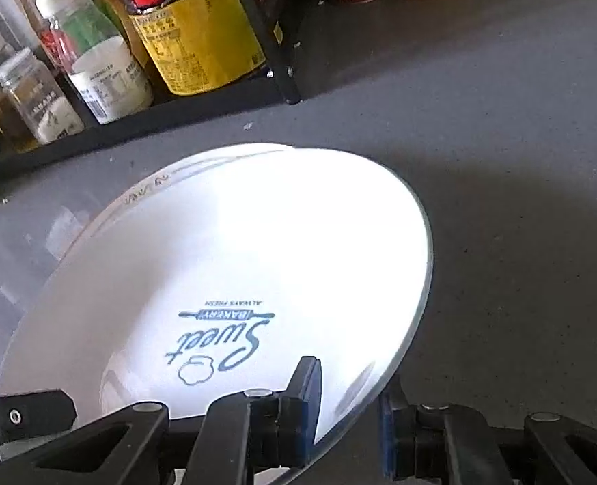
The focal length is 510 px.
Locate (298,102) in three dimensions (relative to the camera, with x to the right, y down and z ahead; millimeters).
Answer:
(-1, -102, 363)

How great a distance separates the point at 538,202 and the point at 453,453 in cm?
20.6

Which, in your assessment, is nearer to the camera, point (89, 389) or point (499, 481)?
point (499, 481)

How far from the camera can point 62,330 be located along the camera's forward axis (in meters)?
0.21

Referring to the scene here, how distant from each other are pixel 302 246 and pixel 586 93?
0.22 metres

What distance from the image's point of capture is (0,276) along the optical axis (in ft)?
1.21

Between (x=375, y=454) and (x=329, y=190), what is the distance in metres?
0.11

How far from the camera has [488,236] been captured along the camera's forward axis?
24.2 centimetres

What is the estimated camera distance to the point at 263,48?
12.93 inches

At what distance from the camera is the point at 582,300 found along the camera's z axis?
20.3cm

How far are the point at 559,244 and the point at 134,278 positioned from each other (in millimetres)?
206

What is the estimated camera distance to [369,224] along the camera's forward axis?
189mm

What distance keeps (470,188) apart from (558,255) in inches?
2.52

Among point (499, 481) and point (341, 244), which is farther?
point (341, 244)

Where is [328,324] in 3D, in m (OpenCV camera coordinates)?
(0.011, 0.030, 0.184)

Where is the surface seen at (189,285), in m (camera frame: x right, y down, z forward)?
(-0.050, 0.019, 0.227)

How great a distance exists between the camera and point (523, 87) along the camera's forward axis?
0.30 m

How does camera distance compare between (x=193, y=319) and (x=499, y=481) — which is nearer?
(x=499, y=481)

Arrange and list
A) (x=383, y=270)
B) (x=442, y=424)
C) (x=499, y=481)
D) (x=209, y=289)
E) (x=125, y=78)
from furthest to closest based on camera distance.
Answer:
(x=125, y=78) → (x=209, y=289) → (x=383, y=270) → (x=442, y=424) → (x=499, y=481)

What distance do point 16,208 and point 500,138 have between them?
1.356 ft

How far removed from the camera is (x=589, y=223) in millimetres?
225

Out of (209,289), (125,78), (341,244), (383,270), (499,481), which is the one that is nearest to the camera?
(499,481)

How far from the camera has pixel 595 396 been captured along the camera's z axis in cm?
17.6
